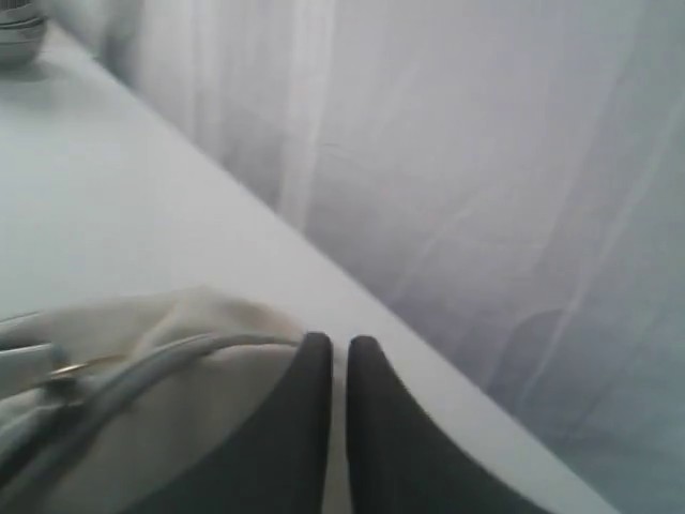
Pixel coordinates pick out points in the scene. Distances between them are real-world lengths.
Operator: What is the Euclidean distance between point (50, 93) and point (621, 469)? Reply in plain English.
Robot: 81.4 centimetres or so.
Operator: Can you estimate how far point (645, 240) is from point (408, 172)? Reply in plain English.
Robot: I get 21.8 centimetres.
Operator: What's the camera depth reading for point (408, 172)? Reply in plain English.
Robot: Roughly 52.2 centimetres.
Operator: Taking point (460, 408) as the closer one, how much farther is point (50, 93)? Reply in plain English.
Robot: Estimated 35.0 centimetres.
Operator: camera to point (645, 240) distance pls
Reply in plain English.
Robot: Approximately 37.8 centimetres.
Operator: ok so point (37, 48) and point (621, 469), which one is further away from the camera in this shot
Reply in plain English.
Robot: Point (37, 48) sits farther back.
